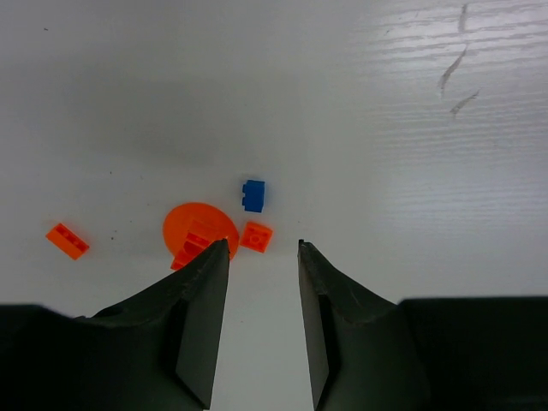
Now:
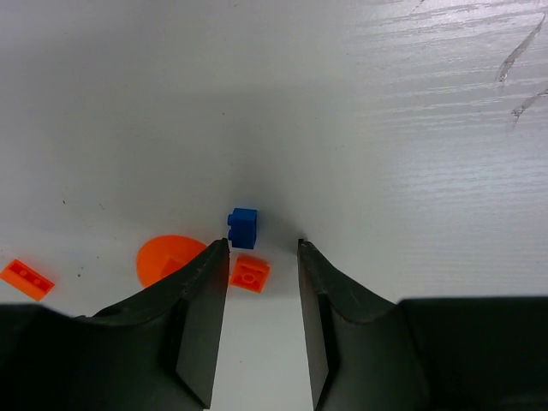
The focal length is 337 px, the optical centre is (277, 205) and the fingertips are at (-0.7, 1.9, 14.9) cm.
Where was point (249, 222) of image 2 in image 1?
[259, 191]
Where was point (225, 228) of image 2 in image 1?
[240, 195]
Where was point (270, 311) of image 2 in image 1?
[271, 270]
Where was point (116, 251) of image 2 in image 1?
[146, 216]
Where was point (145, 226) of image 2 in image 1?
[174, 195]
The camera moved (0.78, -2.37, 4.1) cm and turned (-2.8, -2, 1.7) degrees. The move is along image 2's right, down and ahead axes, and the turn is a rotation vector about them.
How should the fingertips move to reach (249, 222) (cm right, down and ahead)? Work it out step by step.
In image 1: (259, 191)
Lens distortion: small
Without the rotation = (259, 191) rotated by (2.8, 2, -1.7) degrees = (270, 175)
Parallax in y = 175 - 222 = -47 px
Pixels from centre = 175 - 205 = -30 px
Depth = (focal length * move down - pixels from centre * move ahead) / parallax = (337 * (-2.37) - (-30) * 4.1) / (-47) = (-798.69 - (-123)) / (-47) = -675.69 / (-47) = 14.4 cm
Right of the camera = (x - centre x) * depth / focal length = (249 - 277) * 14.4 / 337 = -1.2 cm
Down from the camera = (y - centre y) * depth / focal length = (222 - 205) * 14.4 / 337 = 0.7 cm
From the fingertips = (right, down, depth) - fingertips = (-1.2, 0.7, 14.4) - (-0.7, 1.9, 14.9) = (-0.5, -1.2, -0.5) cm
Is that point where the fingertips would close? maybe
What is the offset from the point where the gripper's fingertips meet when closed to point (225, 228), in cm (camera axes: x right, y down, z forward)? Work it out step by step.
In image 1: (240, 195)
Lens distortion: small
Without the rotation = (240, 195) rotated by (2.8, 2, -1.7) degrees = (251, 179)
Parallax in y = 179 - 228 = -49 px
Pixels from centre = 179 - 205 = -26 px
Depth = (focal length * move down - pixels from centre * move ahead) / parallax = (337 * (-2.37) - (-26) * 4.1) / (-49) = (-798.69 - (-106.6)) / (-49) = -692.09 / (-49) = 14.1 cm
Right of the camera = (x - centre x) * depth / focal length = (225 - 277) * 14.1 / 337 = -2.2 cm
Down from the camera = (y - centre y) * depth / focal length = (228 - 205) * 14.1 / 337 = 1.0 cm
From the fingertips = (right, down, depth) - fingertips = (-2.2, 1.0, 14.1) - (-0.7, 1.9, 14.9) = (-1.5, -0.9, -0.8) cm
Is that point where the fingertips would close? maybe
